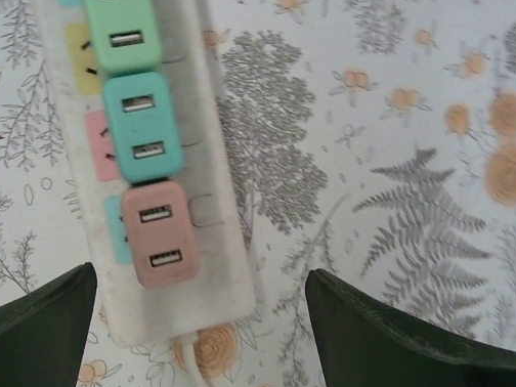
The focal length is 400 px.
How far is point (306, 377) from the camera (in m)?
0.26
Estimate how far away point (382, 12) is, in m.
0.25
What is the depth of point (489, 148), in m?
0.27
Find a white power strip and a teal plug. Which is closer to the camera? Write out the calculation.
White power strip: pixel (144, 315), depth ~ 20.4 cm
Teal plug: pixel (139, 113), depth ~ 15.3 cm
Depths: 15.3 < 20.4
Closer: teal plug
